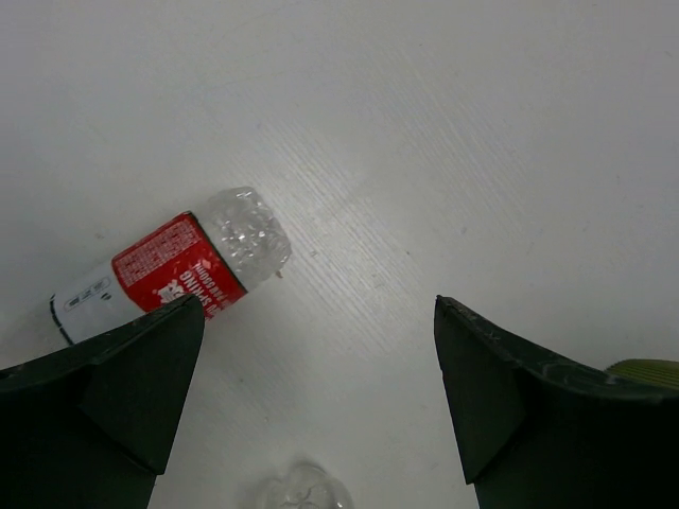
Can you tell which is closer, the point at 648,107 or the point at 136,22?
the point at 136,22

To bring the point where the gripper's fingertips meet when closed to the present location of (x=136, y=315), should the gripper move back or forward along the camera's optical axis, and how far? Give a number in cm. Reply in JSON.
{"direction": "forward", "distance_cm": 7.0}

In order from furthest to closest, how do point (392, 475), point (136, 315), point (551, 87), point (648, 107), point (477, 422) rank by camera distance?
point (648, 107)
point (551, 87)
point (392, 475)
point (136, 315)
point (477, 422)

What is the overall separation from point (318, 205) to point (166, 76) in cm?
13.4

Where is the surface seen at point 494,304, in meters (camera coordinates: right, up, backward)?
(0.135, -0.038, -0.342)

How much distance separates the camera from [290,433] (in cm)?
30.2

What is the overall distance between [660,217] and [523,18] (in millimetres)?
222

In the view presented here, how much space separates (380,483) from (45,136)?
339mm

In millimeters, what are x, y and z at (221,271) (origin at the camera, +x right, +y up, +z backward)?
(-61, -7, -232)

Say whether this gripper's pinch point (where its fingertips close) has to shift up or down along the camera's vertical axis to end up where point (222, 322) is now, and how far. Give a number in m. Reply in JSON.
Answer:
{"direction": "down", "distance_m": 0.028}

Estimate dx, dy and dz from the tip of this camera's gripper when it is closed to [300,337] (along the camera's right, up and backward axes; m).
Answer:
(-0.017, -0.041, -0.154)

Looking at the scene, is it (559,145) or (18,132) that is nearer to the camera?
(18,132)

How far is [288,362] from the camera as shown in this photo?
0.30m

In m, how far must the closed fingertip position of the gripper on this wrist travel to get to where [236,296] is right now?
0.11

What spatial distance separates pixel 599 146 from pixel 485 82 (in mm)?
125

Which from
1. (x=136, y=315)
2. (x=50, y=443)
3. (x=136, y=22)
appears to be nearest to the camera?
(x=50, y=443)

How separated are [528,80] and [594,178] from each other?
106 mm

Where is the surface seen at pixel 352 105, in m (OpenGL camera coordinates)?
(0.016, 0.114, -0.310)

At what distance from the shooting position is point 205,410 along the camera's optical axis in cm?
28.8

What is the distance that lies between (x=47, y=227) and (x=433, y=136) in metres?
0.28

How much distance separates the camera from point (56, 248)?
0.26m

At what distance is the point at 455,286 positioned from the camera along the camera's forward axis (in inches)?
13.13

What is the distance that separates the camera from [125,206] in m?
0.27

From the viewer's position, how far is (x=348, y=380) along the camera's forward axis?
313 mm

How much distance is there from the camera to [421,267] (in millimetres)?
326

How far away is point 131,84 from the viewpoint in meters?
0.27

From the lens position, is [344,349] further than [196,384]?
Yes
